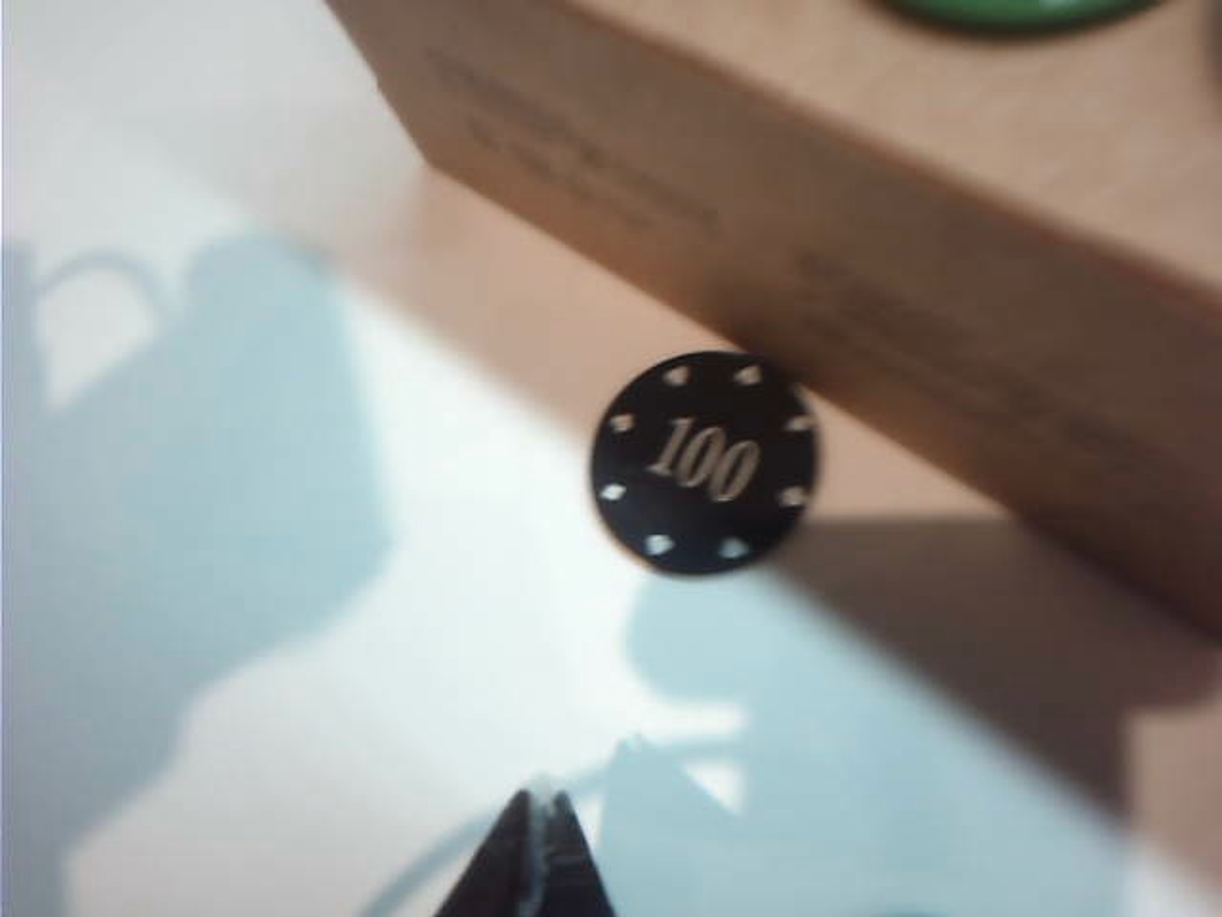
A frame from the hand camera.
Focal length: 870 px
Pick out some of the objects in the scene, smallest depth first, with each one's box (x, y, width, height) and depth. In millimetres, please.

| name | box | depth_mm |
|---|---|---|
| brown cardboard box | [332, 0, 890, 632] | 80 |
| black poker chip | [590, 352, 229, 221] | 143 |

